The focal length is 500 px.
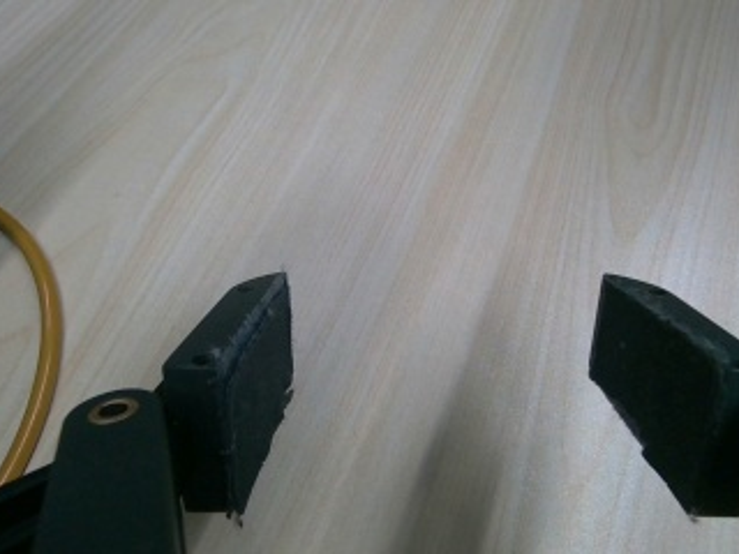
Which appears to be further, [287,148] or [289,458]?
[287,148]

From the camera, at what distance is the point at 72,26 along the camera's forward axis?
22.5 centimetres

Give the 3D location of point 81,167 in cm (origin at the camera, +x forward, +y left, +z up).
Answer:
(18.9, 10.5, 4.0)

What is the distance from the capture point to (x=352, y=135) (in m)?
0.190

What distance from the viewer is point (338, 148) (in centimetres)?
18.7

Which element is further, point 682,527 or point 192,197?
point 192,197

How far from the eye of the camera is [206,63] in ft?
0.690

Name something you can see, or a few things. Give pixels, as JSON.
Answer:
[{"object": "gold ring", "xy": [38, 335]}]

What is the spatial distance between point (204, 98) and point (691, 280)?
19.0 centimetres

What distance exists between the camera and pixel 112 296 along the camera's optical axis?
165mm

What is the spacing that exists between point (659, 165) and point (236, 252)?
6.07 inches

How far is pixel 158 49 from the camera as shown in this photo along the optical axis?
0.707 feet

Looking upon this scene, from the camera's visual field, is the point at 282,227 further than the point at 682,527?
Yes

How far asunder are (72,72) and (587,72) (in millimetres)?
211

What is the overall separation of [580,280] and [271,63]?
0.149 m

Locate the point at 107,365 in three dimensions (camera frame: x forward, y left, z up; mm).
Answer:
(155, 78, -27)

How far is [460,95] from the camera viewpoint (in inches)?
7.72

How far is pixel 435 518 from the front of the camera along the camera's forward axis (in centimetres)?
13.1
